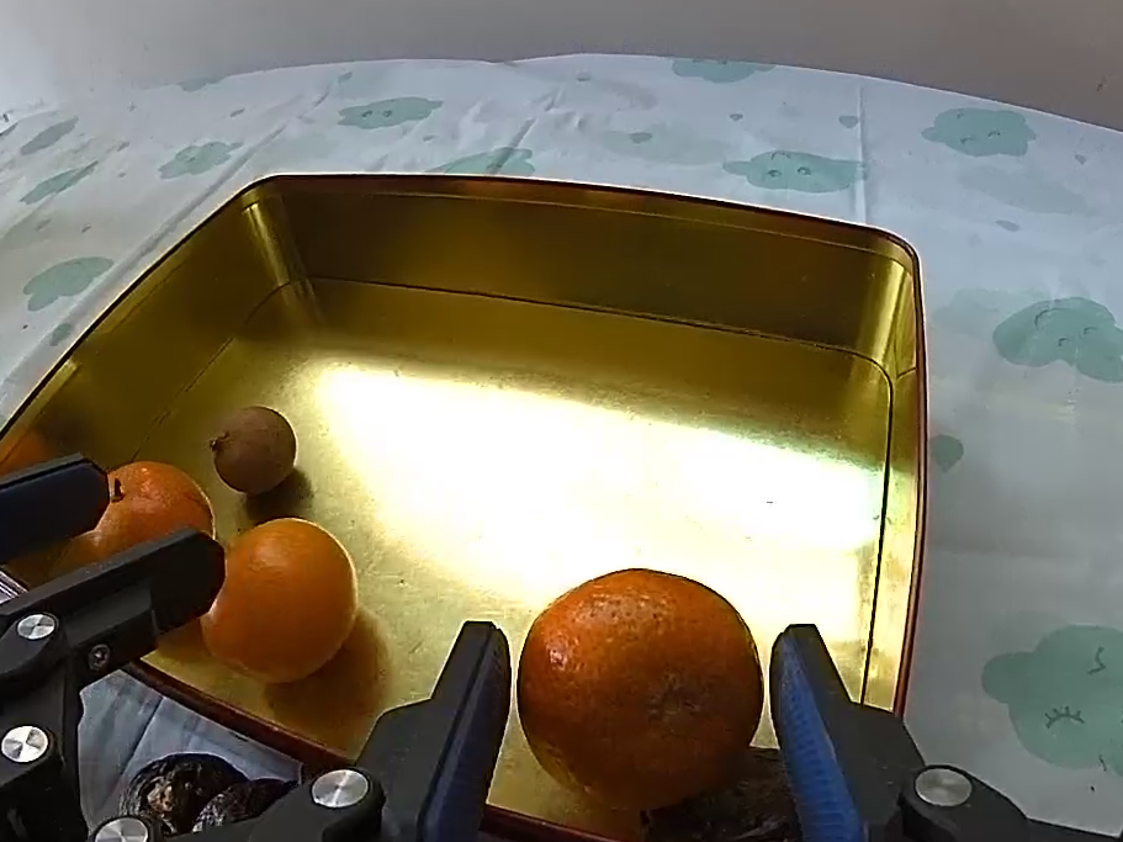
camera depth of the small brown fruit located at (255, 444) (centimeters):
19
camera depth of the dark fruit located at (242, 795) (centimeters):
12
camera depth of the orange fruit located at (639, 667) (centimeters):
11
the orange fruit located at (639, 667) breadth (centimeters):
4
